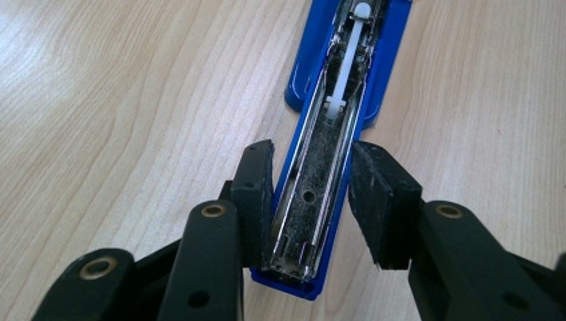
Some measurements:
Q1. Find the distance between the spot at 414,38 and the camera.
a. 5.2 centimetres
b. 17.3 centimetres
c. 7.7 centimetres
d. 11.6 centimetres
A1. b. 17.3 centimetres

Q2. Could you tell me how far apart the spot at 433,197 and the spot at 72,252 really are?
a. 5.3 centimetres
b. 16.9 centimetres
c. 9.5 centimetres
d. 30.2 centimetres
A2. b. 16.9 centimetres

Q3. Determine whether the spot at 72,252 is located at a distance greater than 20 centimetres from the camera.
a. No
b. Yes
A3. a. No

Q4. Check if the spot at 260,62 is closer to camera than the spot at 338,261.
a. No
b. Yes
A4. a. No

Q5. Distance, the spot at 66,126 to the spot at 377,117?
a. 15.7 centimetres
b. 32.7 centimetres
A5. a. 15.7 centimetres

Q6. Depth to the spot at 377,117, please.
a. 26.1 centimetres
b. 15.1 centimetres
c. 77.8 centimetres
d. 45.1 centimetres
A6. b. 15.1 centimetres

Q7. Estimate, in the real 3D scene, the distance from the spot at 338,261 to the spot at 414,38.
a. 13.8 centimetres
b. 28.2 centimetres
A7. a. 13.8 centimetres

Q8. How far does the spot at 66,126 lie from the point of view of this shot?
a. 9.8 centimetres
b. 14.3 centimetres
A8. b. 14.3 centimetres

